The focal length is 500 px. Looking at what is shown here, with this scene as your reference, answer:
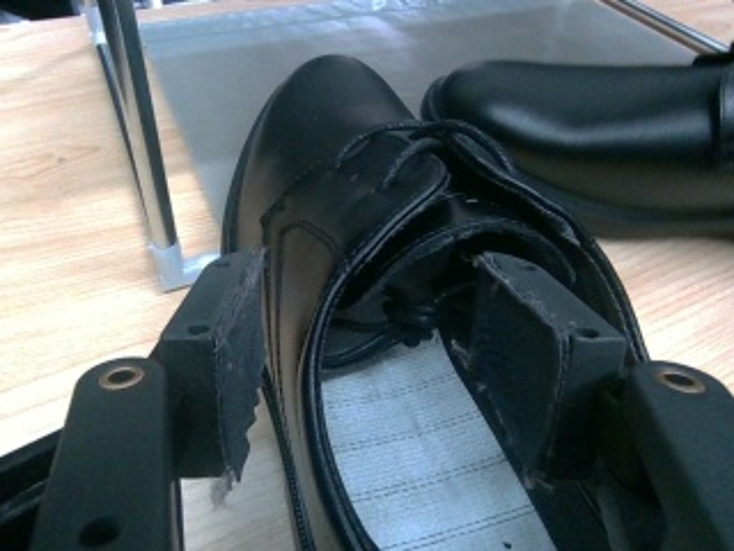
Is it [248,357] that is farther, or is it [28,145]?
[28,145]

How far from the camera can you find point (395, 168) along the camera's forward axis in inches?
4.88

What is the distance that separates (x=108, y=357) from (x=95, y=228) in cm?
7.8

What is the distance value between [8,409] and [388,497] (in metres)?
0.143

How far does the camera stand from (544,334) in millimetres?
81

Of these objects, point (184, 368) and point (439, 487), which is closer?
point (184, 368)

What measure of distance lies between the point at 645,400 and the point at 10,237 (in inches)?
10.38

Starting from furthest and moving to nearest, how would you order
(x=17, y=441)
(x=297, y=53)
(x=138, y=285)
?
(x=297, y=53), (x=138, y=285), (x=17, y=441)

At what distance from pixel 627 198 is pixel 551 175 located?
0.127 ft

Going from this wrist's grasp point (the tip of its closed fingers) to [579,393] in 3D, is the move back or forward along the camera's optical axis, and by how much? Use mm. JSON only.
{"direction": "back", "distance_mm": 34}

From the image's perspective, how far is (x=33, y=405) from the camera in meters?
0.174

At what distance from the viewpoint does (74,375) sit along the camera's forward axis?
184 millimetres

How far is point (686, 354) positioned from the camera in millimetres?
230

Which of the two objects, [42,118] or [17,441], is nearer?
[17,441]

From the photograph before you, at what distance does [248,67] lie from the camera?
1.149ft

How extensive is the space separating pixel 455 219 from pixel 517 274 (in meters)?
0.023

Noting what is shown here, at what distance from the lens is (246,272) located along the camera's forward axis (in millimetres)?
95

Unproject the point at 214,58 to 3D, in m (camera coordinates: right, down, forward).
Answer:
(-0.112, -0.159, 0.353)

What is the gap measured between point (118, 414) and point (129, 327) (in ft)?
0.517

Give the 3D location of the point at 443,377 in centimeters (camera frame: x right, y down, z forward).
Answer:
(3.1, 4.2, 20.7)

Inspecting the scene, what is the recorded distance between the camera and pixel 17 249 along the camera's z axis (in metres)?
0.220

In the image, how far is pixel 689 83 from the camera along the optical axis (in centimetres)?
23.5

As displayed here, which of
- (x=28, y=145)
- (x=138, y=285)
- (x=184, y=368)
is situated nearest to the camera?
(x=184, y=368)

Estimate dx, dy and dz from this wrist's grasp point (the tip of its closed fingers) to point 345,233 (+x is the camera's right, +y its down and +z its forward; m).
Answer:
(-0.005, -0.016, 0.000)

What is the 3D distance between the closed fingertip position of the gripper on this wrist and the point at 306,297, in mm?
14

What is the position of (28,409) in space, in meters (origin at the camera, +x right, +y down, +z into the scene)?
(-0.126, 0.050, 0.173)

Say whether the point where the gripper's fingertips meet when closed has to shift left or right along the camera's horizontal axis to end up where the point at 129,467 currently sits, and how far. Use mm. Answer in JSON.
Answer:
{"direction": "left", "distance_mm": 26}
